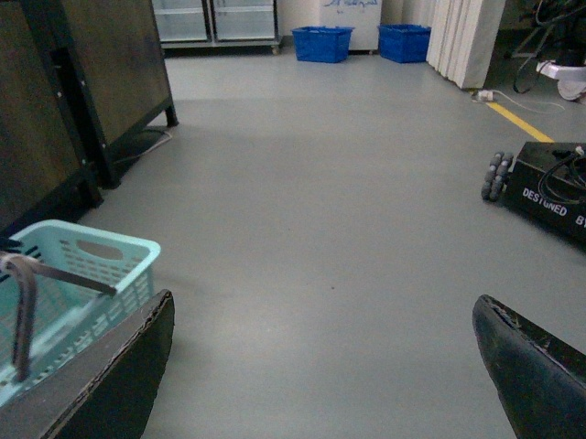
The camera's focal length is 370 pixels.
Relative to the camera, the spot at pixel [77, 84] is deeper than the spot at pixel [143, 376] by 0.973 meters.
Of the spot at pixel [488, 195] and the spot at pixel [126, 383], the one in front from the camera's view is the spot at pixel [126, 383].
In this image, the depth of the spot at pixel [156, 371] is roughly 0.087 meters.
The photo places the spot at pixel [113, 376] at a depth of 0.070 meters.
The distance of the spot at pixel [77, 84] from the spot at pixel [113, 376] is about 1.230 meters.
From where the picture was taken, the spot at pixel [144, 365] is about 0.081 meters away.
The spot at pixel [143, 376] lies at a distance from the spot at pixel [156, 371] of about 0.006 meters.
The distance from the spot at pixel [144, 365] to the spot at pixel [488, 195] is 1.253 meters.
